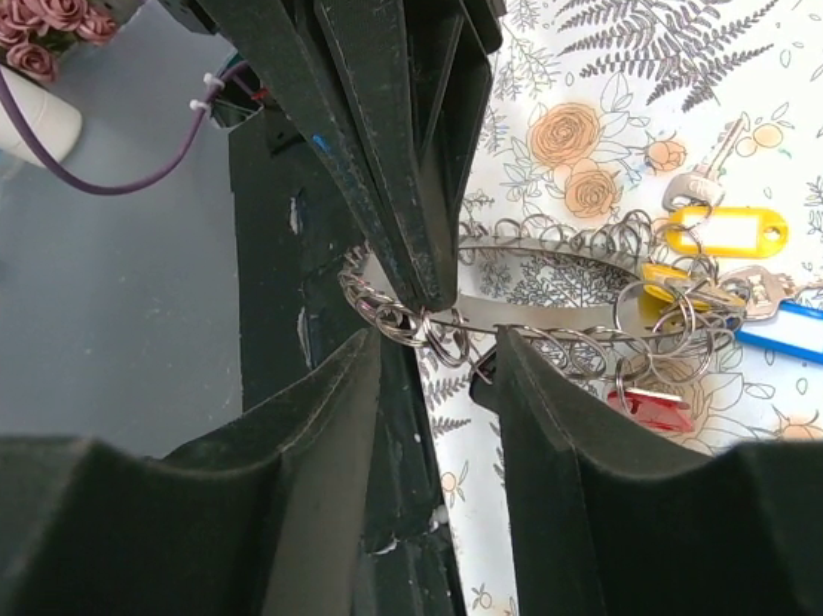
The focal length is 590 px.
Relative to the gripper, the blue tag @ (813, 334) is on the right.
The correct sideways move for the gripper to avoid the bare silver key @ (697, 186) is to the left.
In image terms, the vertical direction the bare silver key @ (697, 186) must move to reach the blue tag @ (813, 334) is down.
